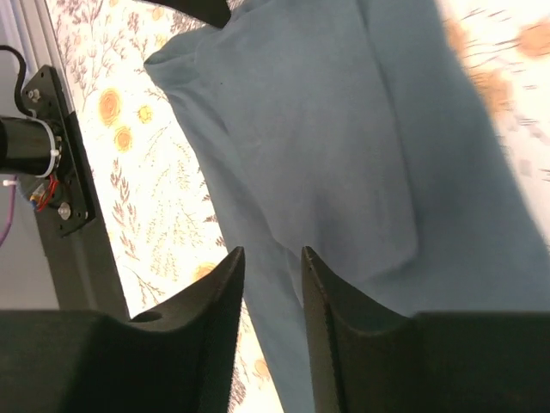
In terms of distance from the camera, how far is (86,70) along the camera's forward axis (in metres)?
0.37

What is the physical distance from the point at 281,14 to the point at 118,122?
0.21 meters

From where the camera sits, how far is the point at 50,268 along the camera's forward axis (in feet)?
1.36

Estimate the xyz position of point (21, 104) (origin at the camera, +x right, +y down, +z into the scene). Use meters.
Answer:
(-0.309, -0.128, 0.405)

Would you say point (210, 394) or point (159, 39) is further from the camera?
point (159, 39)

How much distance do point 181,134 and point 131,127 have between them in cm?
6.9

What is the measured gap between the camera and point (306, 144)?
23.2 centimetres

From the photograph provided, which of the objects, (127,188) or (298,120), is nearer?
(298,120)

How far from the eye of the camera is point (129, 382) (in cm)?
4.1

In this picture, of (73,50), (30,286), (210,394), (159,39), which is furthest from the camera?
(30,286)

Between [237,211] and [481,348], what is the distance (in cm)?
24.8

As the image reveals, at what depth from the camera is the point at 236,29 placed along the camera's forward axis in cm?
24.4

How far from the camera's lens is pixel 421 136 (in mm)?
206

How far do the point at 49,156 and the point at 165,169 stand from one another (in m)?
0.16

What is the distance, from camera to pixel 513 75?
0.605 ft

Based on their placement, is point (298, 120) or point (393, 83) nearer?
point (393, 83)

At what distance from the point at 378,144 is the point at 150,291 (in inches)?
9.88

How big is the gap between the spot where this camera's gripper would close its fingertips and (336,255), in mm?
99

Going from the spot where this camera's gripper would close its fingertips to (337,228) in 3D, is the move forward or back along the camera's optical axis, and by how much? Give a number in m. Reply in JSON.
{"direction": "forward", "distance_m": 0.087}

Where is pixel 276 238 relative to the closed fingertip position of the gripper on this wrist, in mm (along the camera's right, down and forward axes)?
(2, 3, 110)

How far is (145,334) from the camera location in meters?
0.04

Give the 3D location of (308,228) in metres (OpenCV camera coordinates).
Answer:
(0.024, 0.013, 0.246)

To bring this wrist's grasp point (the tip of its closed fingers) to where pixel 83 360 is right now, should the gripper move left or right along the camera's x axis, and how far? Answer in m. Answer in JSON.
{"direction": "left", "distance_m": 0.017}

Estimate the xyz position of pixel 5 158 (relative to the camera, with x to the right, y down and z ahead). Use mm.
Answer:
(-271, -52, 336)

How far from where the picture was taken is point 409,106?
0.20 meters

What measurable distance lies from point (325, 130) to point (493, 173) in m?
0.10

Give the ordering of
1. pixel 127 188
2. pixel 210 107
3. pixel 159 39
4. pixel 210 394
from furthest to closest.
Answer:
pixel 127 188, pixel 159 39, pixel 210 107, pixel 210 394
